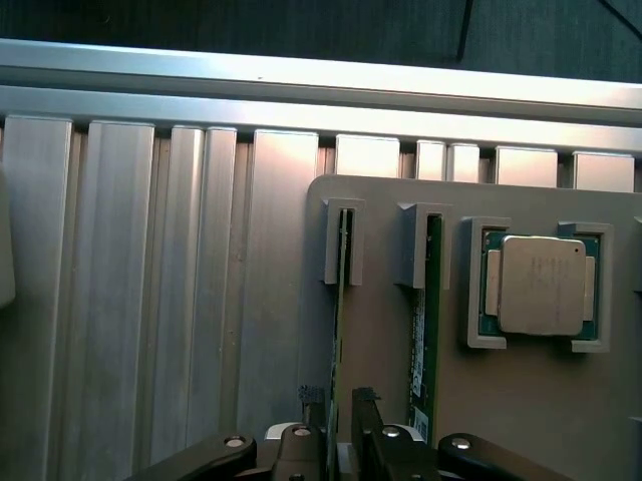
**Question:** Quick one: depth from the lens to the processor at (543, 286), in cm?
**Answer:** 17.1 cm

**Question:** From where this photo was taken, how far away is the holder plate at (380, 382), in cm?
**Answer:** 18.1 cm

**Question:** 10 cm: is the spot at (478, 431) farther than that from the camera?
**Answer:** yes

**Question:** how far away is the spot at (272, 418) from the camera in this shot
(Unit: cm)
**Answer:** 18.5 cm

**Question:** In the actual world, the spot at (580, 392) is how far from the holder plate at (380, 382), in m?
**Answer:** 0.095 m

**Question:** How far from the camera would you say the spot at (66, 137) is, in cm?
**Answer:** 18.8 cm

